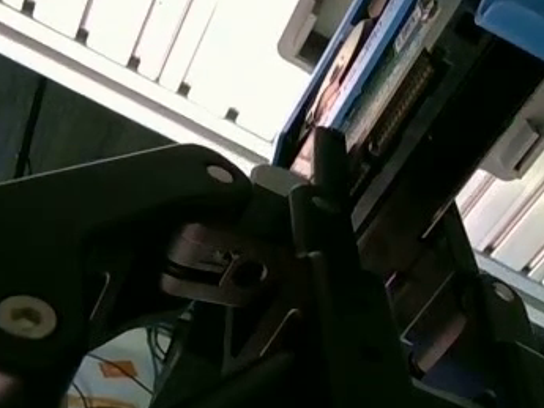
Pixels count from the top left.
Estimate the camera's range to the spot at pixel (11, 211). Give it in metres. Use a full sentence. The distance between the lens and the spot at pixel (11, 211) is 0.087 meters.
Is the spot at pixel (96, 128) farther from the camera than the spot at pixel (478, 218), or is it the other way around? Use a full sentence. Between the spot at pixel (96, 128) and the spot at pixel (478, 218), the object deeper in the scene is the spot at pixel (96, 128).
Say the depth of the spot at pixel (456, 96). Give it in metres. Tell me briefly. The depth of the spot at pixel (456, 96) is 0.123 meters.
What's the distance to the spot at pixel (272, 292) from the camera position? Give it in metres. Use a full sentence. The photo places the spot at pixel (272, 292) at a depth of 0.115 meters.
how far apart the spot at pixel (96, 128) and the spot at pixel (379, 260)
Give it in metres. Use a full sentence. The real-world distance between the spot at pixel (96, 128) and the spot at pixel (379, 260) is approximately 1.352 meters.
